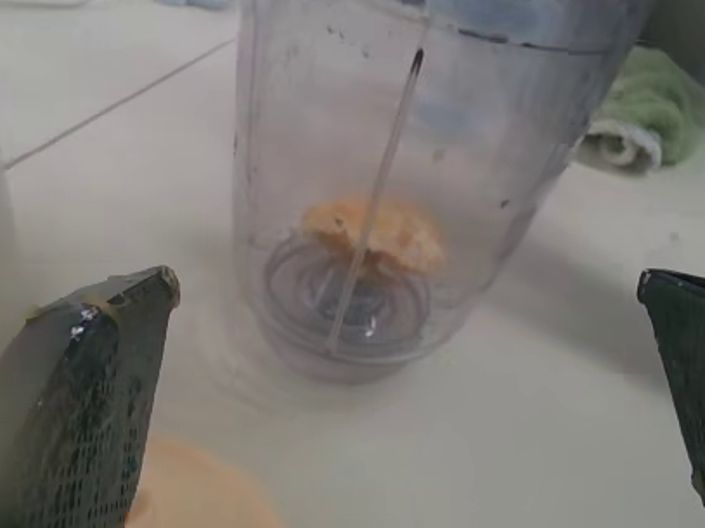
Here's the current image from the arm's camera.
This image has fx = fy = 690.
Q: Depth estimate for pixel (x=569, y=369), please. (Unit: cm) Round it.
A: 31 centimeters or so.
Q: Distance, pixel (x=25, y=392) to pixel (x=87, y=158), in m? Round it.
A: Looks like 0.32 meters.
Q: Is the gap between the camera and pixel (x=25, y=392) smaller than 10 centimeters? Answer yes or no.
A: yes
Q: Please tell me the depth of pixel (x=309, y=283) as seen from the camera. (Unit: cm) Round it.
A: It's roughly 24 centimeters from the lens.
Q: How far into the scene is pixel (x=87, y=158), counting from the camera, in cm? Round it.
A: 35 centimeters or so.
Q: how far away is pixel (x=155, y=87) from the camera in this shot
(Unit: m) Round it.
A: About 0.43 meters.
